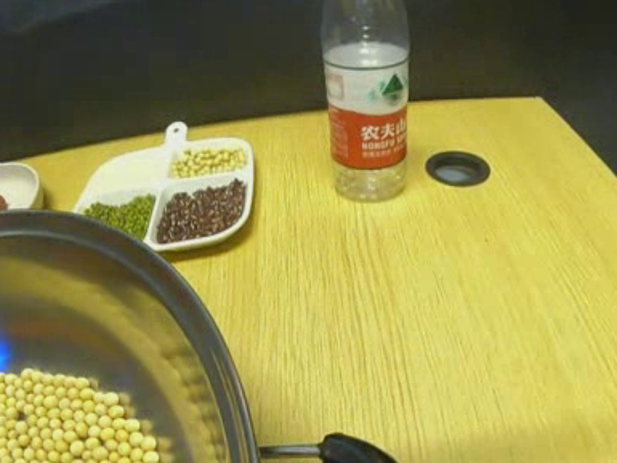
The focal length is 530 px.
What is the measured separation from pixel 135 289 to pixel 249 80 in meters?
0.398

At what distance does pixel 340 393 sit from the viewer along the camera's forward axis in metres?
0.265

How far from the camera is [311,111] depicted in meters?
0.548

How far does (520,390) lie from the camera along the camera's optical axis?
9.78 inches

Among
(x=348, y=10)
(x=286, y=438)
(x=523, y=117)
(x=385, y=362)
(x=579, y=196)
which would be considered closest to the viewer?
(x=286, y=438)

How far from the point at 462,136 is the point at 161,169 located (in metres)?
0.285

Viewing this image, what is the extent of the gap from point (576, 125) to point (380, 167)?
12.34 inches

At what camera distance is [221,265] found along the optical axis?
0.366 meters

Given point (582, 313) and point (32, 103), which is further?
point (32, 103)

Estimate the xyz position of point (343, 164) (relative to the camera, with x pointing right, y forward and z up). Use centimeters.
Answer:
(2.7, 39.3, 5.9)

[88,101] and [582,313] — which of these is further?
[88,101]

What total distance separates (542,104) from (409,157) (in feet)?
0.671

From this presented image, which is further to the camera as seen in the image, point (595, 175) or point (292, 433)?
point (595, 175)

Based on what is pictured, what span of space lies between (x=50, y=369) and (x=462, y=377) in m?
0.212

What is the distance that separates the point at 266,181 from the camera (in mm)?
450

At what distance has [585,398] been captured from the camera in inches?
9.29

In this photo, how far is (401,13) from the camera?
318 millimetres

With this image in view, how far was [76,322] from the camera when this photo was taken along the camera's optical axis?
201mm

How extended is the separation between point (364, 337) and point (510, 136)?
0.975 ft

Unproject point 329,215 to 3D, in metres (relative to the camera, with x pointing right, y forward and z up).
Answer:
(0.016, 0.397, 0.014)

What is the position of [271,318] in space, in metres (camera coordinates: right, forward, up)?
(-0.023, 0.318, -0.061)

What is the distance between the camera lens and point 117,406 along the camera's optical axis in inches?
7.68

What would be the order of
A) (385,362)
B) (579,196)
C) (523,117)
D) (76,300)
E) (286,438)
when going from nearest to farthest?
(76,300) → (286,438) → (385,362) → (579,196) → (523,117)
